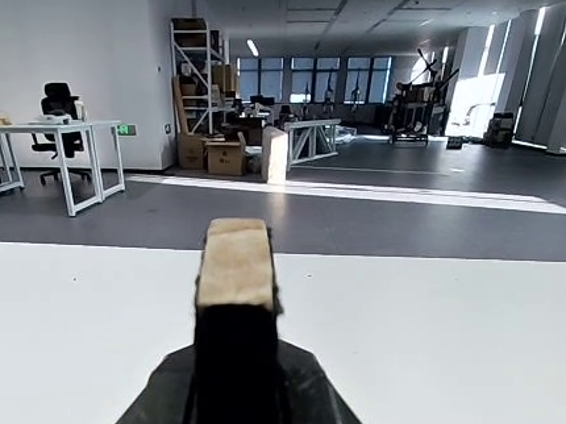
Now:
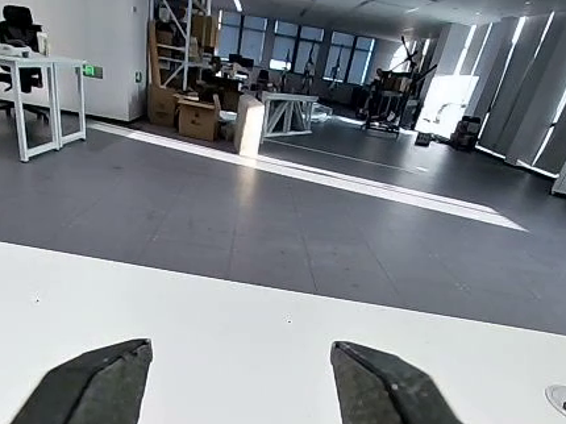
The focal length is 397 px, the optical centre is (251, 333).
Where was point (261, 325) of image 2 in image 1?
[281, 279]
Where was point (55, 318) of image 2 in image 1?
[89, 285]
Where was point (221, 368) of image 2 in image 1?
hidden
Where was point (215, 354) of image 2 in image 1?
hidden
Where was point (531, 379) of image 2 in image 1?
out of view
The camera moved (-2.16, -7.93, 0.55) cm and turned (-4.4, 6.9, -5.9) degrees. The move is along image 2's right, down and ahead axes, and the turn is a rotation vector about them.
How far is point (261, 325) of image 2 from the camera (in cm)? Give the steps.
Same point in image 1: (281, 279)
Lens distortion: small
With the camera's turn undone = (281, 279) rotated by (4.4, -6.9, 5.9) degrees = (240, 249)
Disparity in y = 249 - 325 = -76 px
Pixels from centre = 249 - 333 = -84 px
Depth = (focal length * move down - pixels from centre * move ahead) / disparity = (397 * (-7.93) - (-84) * 0.55) / (-76) = (-3148.21 - (-46.2)) / (-76) = -3102.01 / (-76) = 40.8 cm
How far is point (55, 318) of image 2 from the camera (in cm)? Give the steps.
Same point in image 1: (89, 285)
Lens distortion: small
With the camera's turn undone = (89, 285) rotated by (4.4, -6.9, 5.9) degrees = (35, 230)
Disparity in y = 230 - 318 = -88 px
Pixels from centre = 230 - 333 = -103 px
Depth = (focal length * move down - pixels from centre * move ahead) / disparity = (397 * (-7.93) - (-103) * 0.55) / (-88) = (-3148.21 - (-56.65)) / (-88) = -3091.56 / (-88) = 35.1 cm
